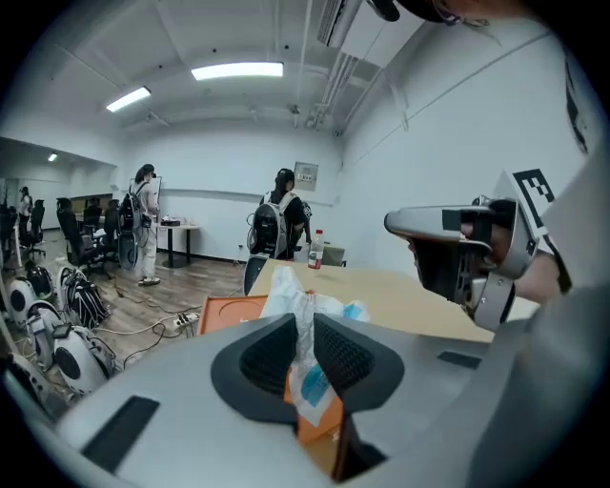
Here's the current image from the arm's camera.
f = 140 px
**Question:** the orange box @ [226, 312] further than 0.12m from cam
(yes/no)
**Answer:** yes

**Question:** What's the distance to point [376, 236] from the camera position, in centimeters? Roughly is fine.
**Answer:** 146cm

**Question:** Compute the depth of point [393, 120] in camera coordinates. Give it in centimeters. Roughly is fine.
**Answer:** 113cm

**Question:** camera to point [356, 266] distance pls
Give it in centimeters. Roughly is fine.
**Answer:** 178cm

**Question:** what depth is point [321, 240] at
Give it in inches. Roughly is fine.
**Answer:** 27in

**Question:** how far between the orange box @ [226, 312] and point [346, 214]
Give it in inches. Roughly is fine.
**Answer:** 89in

